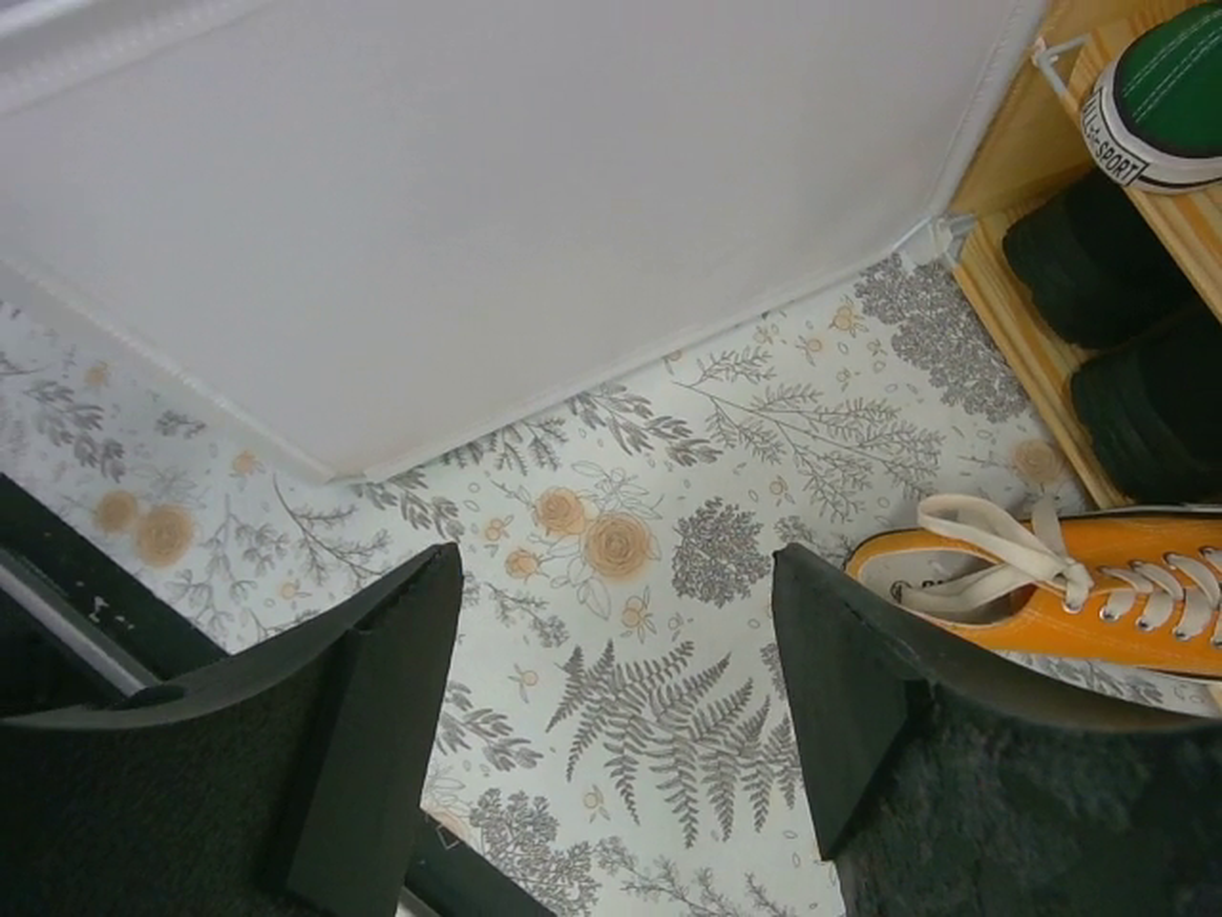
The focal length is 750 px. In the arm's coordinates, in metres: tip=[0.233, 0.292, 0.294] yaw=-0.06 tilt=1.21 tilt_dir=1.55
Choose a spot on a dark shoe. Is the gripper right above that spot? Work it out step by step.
Dark shoe: at (1148, 400)
Where the gripper would land: (676, 666)
Error right in the image ≈ 0.237 m
Error up in the image ≈ 0.117 m
Image right, in the arm's axes = (cos(yaw), sin(yaw)) = (cos(-0.06), sin(-0.06)) = (0.998, -0.060)
Image up, in the arm's axes = (-sin(yaw), cos(yaw)) = (0.060, 0.998)
Move = error right * image right + error up * image up = 0.237 * (0.998, -0.060) + 0.117 * (0.060, 0.998) = (0.244, 0.103) m
New position = tip + move = (0.233, 0.292) + (0.244, 0.103) = (0.477, 0.395) m
Distance to move = sqrt(0.244^2 + 0.103^2) = 0.265 m
Lined up (within 0.02 m)? 0.265 >= 0.02, so no
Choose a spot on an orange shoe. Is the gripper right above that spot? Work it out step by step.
Orange shoe: at (1114, 587)
Where the gripper would land: (676, 666)
Error right in the image ≈ 0.205 m
Error up in the image ≈ 0.027 m
Image right, in the arm's axes = (cos(yaw), sin(yaw)) = (cos(-0.06), sin(-0.06)) = (0.998, -0.060)
Image up, in the arm's axes = (-sin(yaw), cos(yaw)) = (0.060, 0.998)
Move = error right * image right + error up * image up = 0.205 * (0.998, -0.060) + 0.027 * (0.060, 0.998) = (0.206, 0.015) m
New position = tip + move = (0.233, 0.292) + (0.206, 0.015) = (0.439, 0.307) m
Distance to move = sqrt(0.206^2 + 0.015^2) = 0.207 m
Lined up (within 0.02 m)? 0.207 >= 0.02, so no
